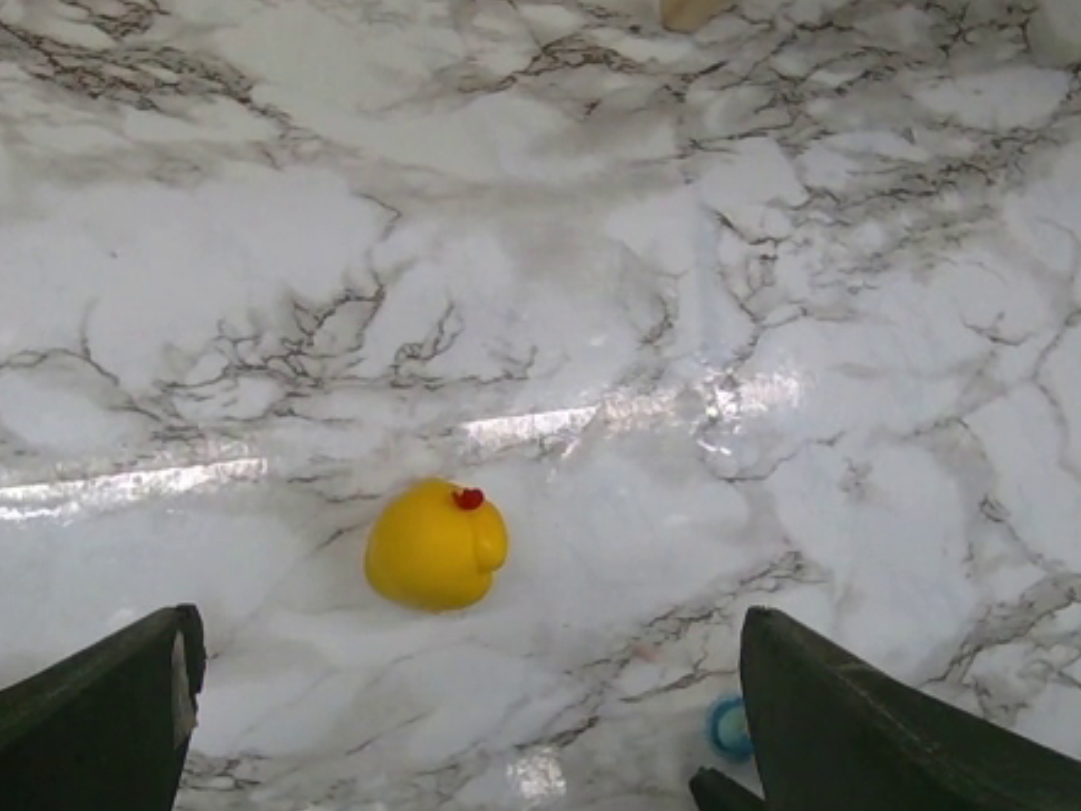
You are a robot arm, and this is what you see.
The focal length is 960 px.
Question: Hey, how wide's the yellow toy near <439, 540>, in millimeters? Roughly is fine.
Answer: 40 mm

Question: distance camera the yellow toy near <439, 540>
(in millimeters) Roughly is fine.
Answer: 266 mm

